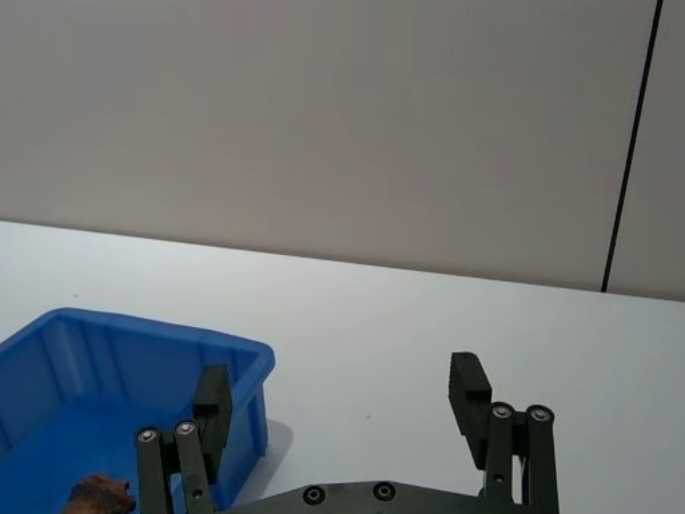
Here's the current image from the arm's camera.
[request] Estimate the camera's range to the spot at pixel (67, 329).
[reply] 363 mm
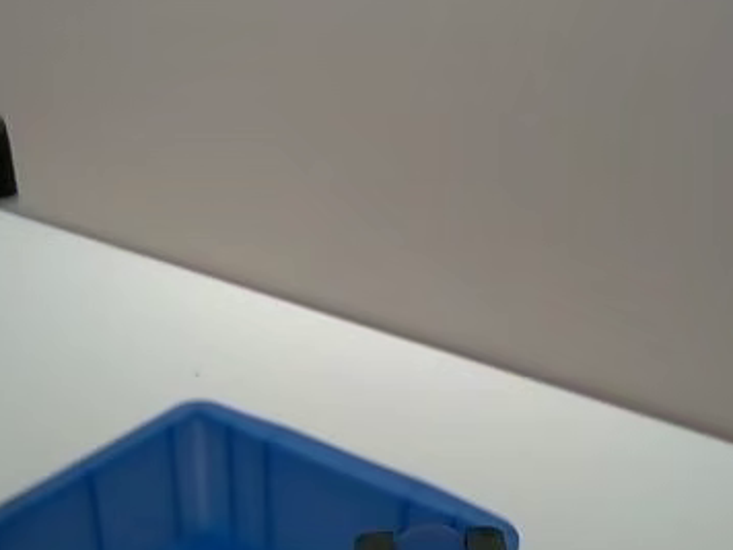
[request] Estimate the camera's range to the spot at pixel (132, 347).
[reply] 593 mm
